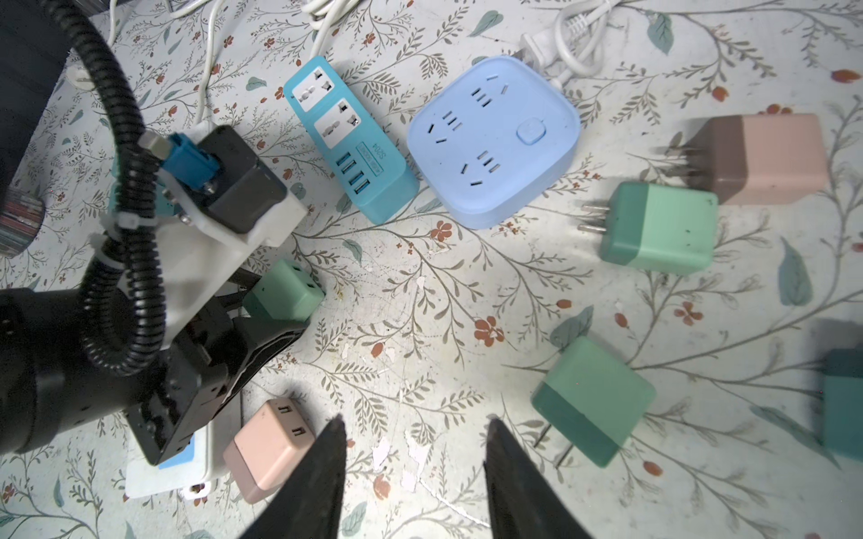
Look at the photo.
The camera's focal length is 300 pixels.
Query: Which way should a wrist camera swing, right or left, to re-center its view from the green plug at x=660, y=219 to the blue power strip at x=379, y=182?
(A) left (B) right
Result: (A)
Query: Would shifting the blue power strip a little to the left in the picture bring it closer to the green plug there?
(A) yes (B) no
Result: (B)
